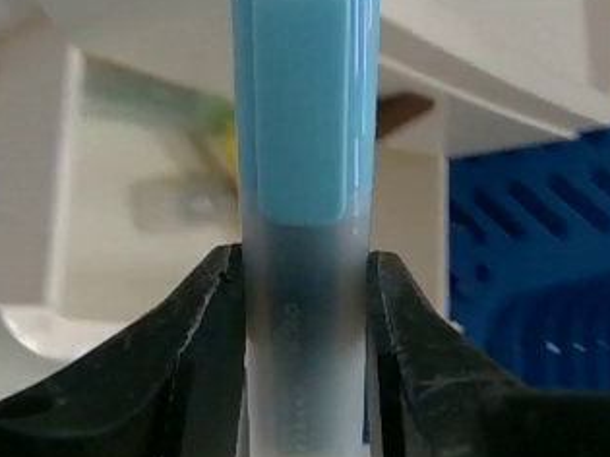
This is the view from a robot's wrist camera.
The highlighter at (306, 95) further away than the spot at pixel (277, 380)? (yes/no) No
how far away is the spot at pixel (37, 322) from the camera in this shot I'd estimate 24.5 centimetres.
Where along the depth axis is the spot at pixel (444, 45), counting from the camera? Roughly 25.5 centimetres from the viewpoint.
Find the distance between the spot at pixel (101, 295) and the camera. Maybe 34.2 centimetres.
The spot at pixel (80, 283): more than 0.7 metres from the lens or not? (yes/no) No
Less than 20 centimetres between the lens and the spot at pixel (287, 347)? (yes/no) Yes
